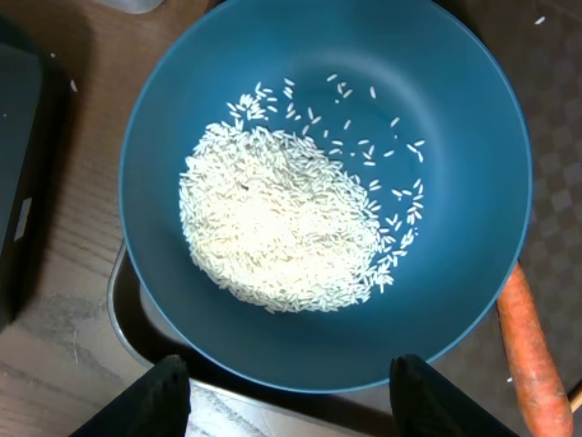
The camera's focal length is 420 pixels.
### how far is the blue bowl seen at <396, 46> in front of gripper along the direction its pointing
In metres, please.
0.16

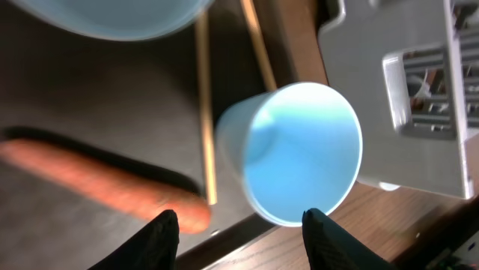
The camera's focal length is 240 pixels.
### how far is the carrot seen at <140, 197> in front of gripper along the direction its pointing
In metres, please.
0.05

